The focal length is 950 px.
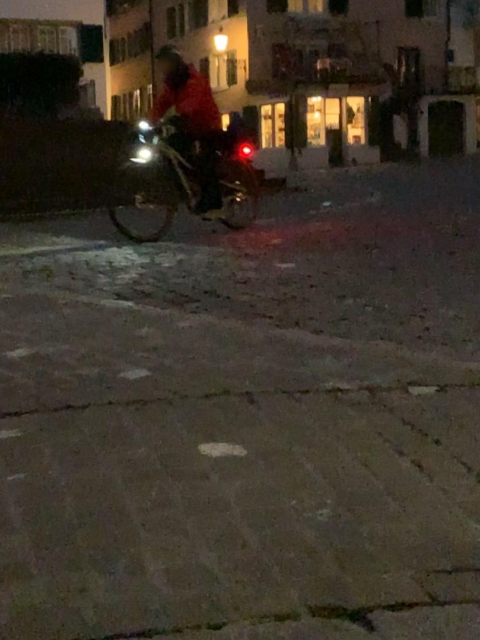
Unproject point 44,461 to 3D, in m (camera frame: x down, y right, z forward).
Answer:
(0.32, -0.44, 2.15)

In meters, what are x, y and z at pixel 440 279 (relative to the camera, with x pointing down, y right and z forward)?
(-0.21, 0.99, 4.78)

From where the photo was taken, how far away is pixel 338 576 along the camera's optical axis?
1.52m

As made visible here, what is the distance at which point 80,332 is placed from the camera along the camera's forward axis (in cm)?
387

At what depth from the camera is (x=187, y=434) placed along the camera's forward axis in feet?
7.83

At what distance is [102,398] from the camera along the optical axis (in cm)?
280

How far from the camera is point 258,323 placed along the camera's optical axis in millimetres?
3984

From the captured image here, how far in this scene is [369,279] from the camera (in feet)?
15.9

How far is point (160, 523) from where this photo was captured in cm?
174

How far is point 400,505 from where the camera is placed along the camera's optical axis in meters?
1.83

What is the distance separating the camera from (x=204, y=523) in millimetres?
1744
